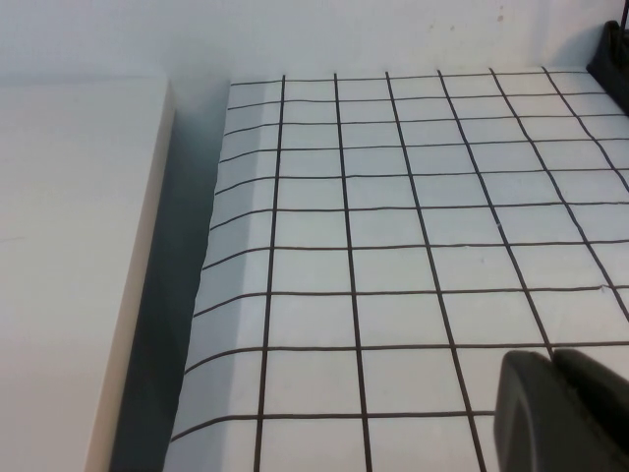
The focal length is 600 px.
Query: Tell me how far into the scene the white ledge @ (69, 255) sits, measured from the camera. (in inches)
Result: 16 inches
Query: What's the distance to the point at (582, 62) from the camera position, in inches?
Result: 25 inches
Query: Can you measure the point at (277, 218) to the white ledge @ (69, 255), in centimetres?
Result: 14 centimetres
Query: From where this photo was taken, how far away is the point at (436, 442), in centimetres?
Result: 30 centimetres
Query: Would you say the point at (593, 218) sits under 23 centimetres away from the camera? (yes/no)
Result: No
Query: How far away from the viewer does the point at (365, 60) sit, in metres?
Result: 0.60 metres
